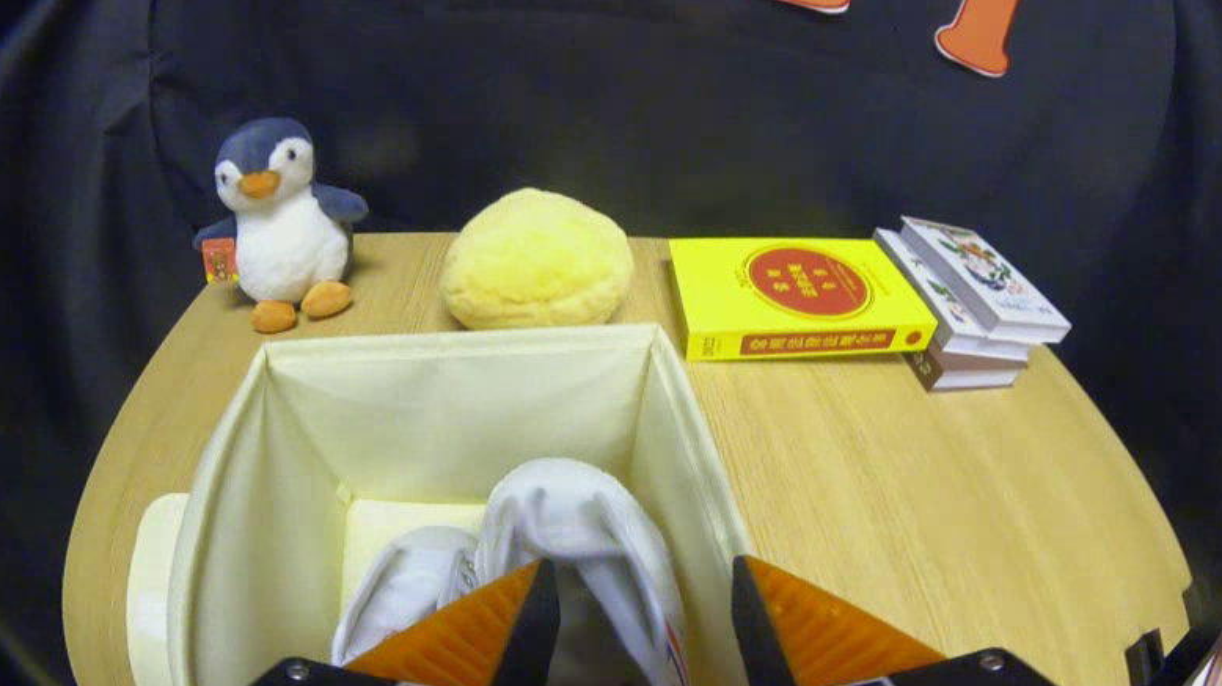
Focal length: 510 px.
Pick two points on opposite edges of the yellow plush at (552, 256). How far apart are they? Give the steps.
Real size: about 15.4 cm
Opposite edges: (445, 261), (630, 253)
Size in pixels = sqrt((630 - 445)^2 + (261 - 253)^2) = 185 px
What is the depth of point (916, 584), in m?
0.30
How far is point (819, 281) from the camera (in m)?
0.50
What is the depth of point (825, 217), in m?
0.72
